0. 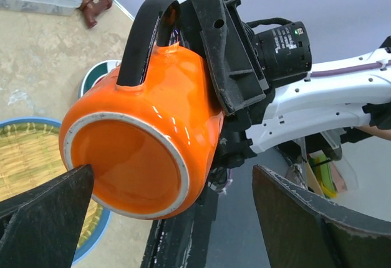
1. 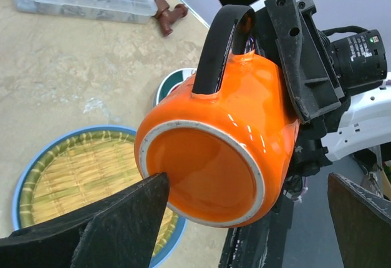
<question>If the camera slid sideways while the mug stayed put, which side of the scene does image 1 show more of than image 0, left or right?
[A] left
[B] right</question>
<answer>A</answer>
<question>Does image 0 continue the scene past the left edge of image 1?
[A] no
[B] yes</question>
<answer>A</answer>
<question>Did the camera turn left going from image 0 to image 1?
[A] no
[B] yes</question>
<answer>B</answer>
